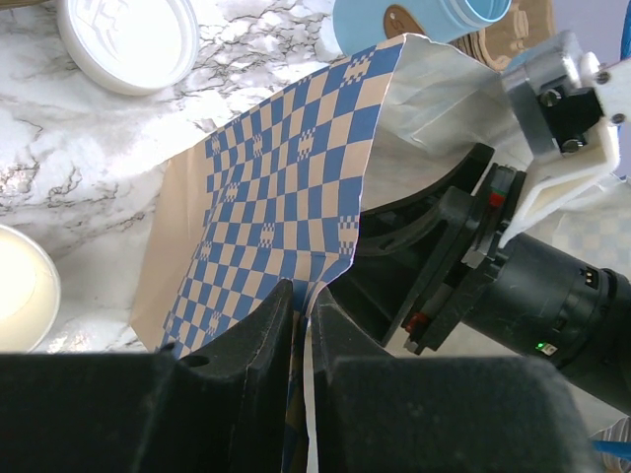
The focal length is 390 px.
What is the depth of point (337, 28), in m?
0.44
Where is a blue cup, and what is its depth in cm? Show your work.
Location: (365, 24)
Opposite edges: (334, 27), (483, 27)
Size in the image = 483 - 334 = 149 px
True size: about 16.2 cm
Depth = focal length * true size / size in the image = 390 * 16.2 / 149 = 42.4 cm
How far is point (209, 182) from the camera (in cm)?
25.1
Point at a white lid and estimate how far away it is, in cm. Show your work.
Location: (134, 46)
Opposite edges: (67, 47), (197, 47)
Size in the image = 197 - 67 = 130 px
True size: about 9.3 cm
Depth = focal length * true size / size in the image = 390 * 9.3 / 130 = 27.9 cm
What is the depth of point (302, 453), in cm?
11.5
